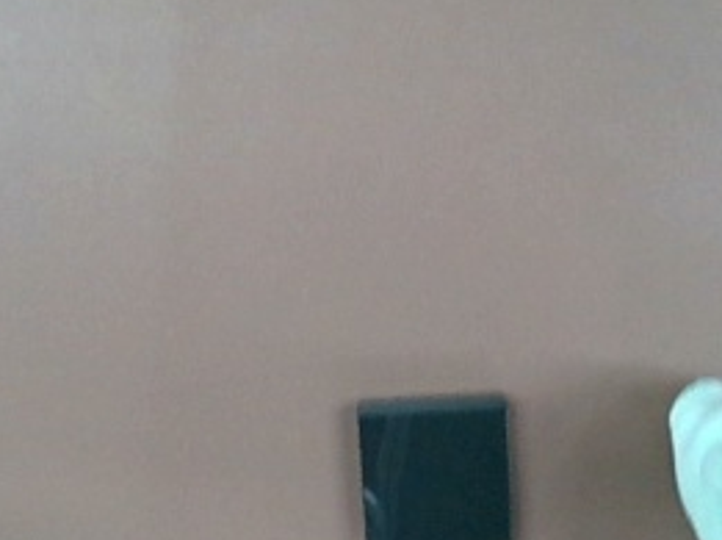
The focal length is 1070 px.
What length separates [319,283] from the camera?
0.517 metres

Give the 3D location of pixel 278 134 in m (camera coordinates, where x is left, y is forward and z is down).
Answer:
(0.039, 0.513, -0.063)

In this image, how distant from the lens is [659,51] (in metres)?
0.505

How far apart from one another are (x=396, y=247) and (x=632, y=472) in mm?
159

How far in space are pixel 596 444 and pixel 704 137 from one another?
153 mm

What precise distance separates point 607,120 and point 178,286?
21.7 centimetres

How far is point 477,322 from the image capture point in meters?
0.516

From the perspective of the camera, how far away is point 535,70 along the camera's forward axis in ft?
1.664

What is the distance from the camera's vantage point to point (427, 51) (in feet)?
1.667

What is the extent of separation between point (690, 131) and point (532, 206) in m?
0.080

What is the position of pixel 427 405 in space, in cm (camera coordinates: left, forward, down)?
(-3.2, 51.9, 6.7)

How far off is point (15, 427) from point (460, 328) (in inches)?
8.91

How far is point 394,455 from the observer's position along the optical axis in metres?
0.521

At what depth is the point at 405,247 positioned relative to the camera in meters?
0.514

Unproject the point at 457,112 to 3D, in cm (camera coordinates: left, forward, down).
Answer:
(-4.5, 50.9, -7.2)

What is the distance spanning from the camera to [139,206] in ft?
1.695

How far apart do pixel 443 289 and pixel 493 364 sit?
0.143ft

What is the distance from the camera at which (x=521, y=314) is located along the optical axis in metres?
0.515
